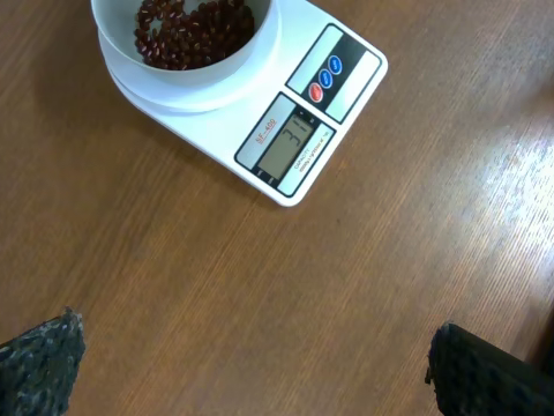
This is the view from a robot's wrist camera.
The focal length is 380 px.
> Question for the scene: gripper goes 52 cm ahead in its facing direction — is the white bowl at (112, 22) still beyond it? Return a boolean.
false
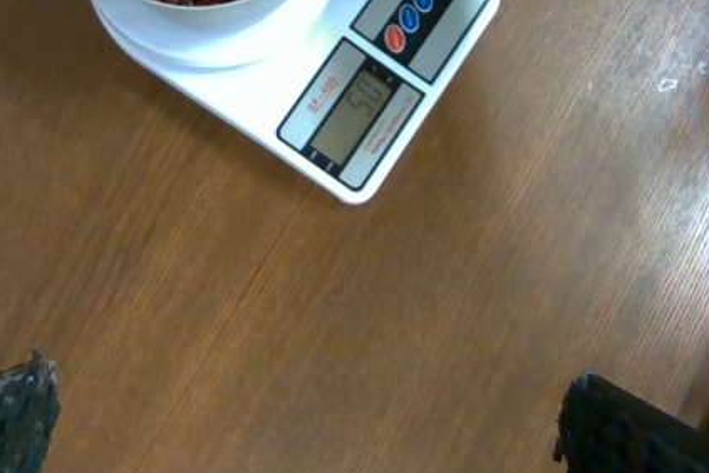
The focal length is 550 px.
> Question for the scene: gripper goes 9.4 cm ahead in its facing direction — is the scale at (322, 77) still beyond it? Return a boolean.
true
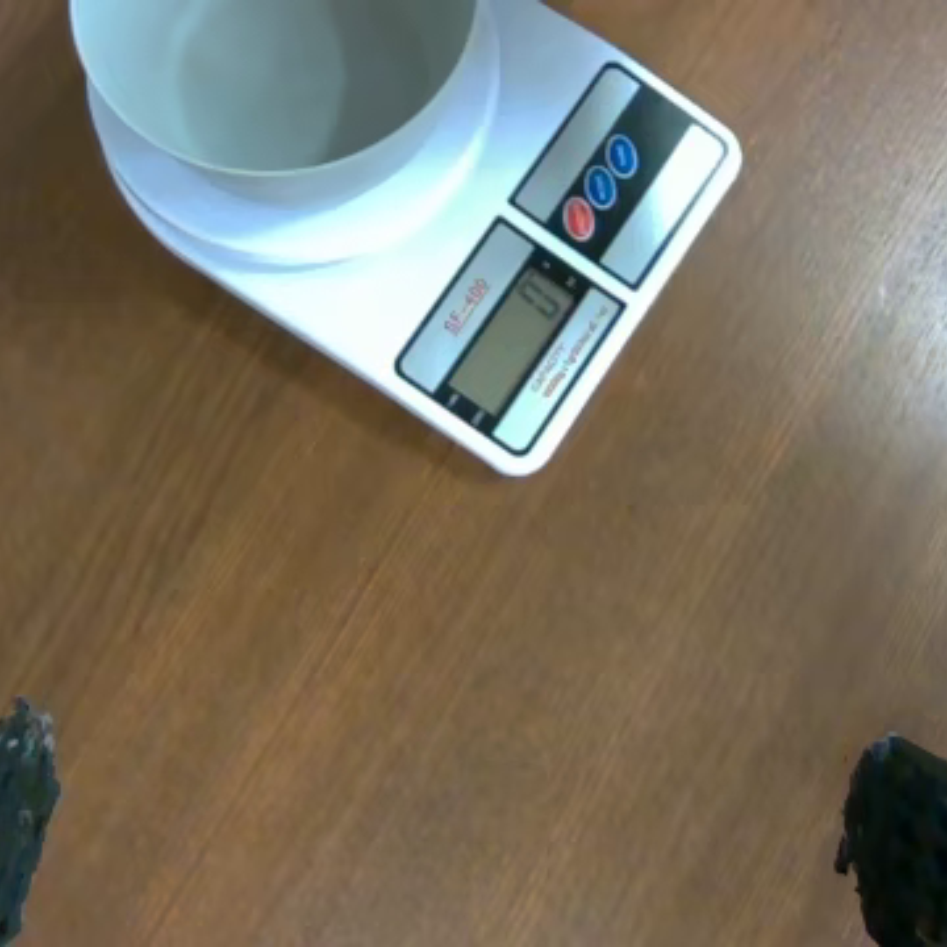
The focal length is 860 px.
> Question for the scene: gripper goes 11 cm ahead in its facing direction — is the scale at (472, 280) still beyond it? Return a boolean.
true
